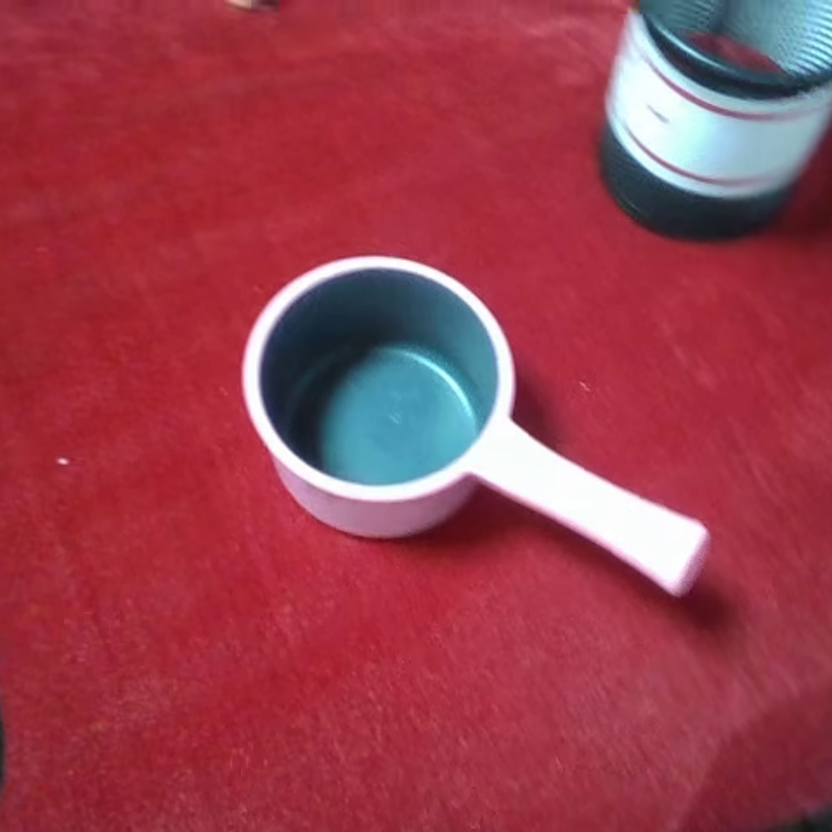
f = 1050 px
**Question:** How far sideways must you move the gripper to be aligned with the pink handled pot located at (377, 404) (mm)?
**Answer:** Should be 11 millimetres left.

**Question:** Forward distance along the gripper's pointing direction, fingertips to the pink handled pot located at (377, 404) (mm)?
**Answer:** Approximately 263 millimetres.

